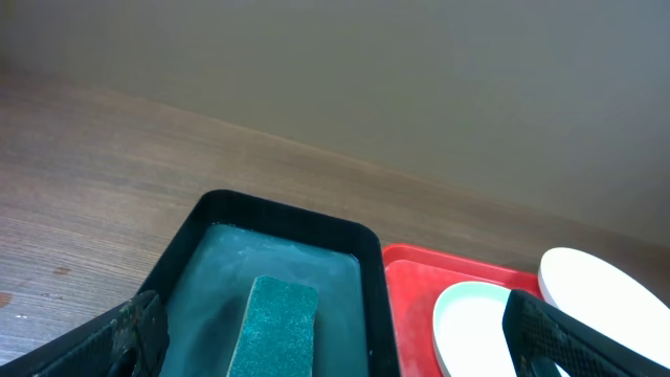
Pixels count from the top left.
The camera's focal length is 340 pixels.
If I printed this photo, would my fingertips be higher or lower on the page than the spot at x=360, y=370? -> The fingertips are higher in the photo.
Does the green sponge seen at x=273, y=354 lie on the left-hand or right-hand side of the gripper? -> Left!
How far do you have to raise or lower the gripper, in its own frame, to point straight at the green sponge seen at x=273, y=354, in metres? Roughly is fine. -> It's 0.13 metres down.
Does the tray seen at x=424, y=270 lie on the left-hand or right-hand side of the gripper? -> Right!
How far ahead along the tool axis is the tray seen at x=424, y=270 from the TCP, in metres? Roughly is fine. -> Something like 0.24 metres.
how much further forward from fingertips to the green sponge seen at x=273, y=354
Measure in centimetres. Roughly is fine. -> 8 centimetres.
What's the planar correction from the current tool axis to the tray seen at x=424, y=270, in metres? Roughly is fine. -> It's 0.10 metres right and 0.19 metres down.
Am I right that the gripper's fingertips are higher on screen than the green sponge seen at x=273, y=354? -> Yes.
